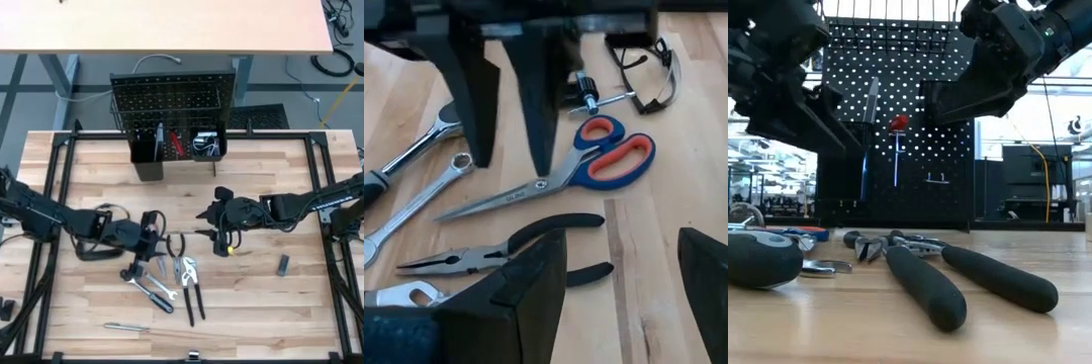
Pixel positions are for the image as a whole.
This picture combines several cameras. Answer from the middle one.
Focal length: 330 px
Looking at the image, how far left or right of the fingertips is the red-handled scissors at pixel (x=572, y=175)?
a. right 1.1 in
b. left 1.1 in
b.
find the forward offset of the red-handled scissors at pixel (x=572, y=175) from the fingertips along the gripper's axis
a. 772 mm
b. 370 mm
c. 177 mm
c.
